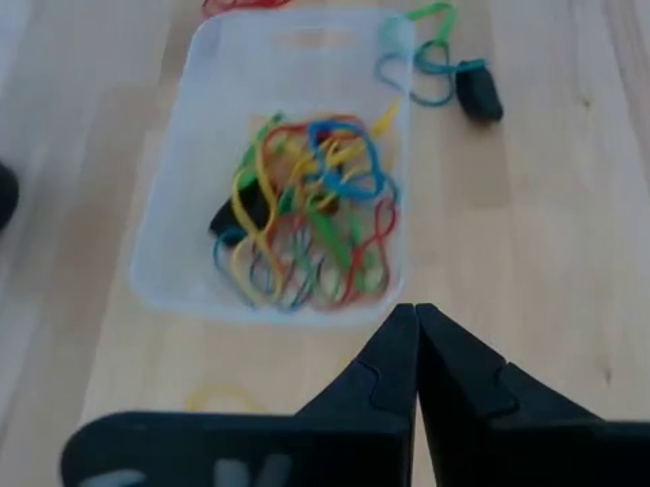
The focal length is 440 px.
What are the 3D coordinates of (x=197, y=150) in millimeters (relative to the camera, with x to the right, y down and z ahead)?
(-99, -72, 352)

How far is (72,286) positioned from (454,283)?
10.52 inches

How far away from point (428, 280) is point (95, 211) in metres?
0.25

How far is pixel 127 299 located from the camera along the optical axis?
31.4 cm

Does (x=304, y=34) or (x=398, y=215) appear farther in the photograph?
(x=304, y=34)

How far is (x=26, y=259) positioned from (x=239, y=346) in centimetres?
18.0

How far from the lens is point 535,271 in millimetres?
274

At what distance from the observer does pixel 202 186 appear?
1.112 ft

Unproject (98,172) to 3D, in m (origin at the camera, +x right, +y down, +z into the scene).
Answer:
(-0.177, -0.056, 0.359)

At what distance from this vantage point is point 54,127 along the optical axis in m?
0.38

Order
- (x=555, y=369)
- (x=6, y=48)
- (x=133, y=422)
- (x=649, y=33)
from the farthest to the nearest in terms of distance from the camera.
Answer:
1. (x=6, y=48)
2. (x=649, y=33)
3. (x=555, y=369)
4. (x=133, y=422)

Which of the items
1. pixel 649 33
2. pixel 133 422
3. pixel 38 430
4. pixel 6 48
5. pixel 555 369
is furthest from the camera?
pixel 6 48

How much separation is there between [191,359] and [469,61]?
0.29m

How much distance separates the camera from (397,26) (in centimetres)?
36.9

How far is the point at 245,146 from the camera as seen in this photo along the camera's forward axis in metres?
0.34

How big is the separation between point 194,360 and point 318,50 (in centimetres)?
26.4

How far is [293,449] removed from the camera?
0.04 m

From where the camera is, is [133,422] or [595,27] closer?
[133,422]

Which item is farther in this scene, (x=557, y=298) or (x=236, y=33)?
(x=236, y=33)

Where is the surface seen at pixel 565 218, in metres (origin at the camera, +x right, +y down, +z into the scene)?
(0.163, -0.017, 0.284)

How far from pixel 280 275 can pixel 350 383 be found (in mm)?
230

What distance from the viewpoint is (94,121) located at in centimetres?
38.0

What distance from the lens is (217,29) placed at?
39.9 centimetres
